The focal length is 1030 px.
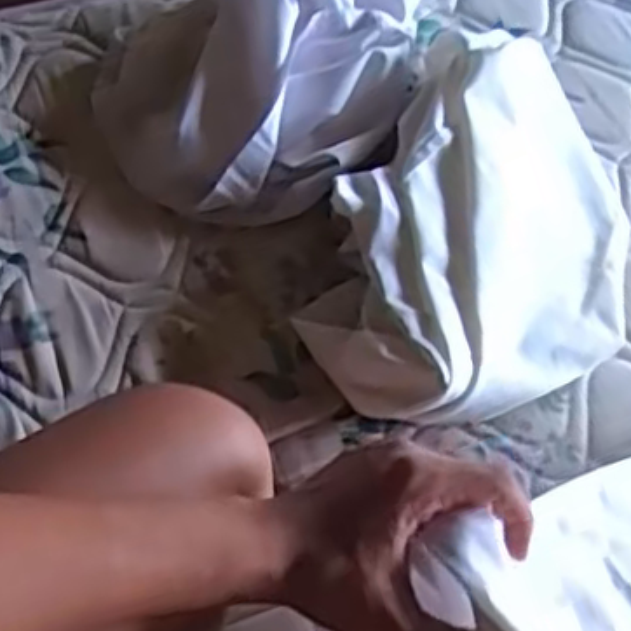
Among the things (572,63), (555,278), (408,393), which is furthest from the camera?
(572,63)

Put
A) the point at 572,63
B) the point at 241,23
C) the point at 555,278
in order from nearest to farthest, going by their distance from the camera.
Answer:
the point at 555,278 → the point at 241,23 → the point at 572,63

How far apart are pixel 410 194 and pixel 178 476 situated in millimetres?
309

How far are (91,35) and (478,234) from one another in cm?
42.8

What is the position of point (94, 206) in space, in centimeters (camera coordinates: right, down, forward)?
(-18.0, -8.9, 82.4)

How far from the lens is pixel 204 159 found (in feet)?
2.671

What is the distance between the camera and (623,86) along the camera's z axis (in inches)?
38.75

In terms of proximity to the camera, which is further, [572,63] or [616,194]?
[572,63]

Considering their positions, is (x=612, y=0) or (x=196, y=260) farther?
(x=612, y=0)

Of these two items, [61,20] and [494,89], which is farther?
[61,20]

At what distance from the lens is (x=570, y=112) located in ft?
3.018

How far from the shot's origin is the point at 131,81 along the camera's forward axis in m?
0.881

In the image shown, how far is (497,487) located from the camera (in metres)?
0.523

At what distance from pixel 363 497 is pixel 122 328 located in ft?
0.983

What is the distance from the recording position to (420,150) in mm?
784

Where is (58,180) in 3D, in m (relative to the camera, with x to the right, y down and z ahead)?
(-0.215, -0.113, 0.842)

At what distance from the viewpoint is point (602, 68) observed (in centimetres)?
100.1

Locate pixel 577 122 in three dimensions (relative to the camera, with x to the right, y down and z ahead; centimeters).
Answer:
(23.7, -17.5, 92.7)

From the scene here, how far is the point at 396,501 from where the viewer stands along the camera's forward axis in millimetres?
512

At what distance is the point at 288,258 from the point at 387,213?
0.317 feet

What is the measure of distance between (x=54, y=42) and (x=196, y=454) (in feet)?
1.703

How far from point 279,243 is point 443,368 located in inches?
7.75

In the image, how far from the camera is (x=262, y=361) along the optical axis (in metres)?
0.741
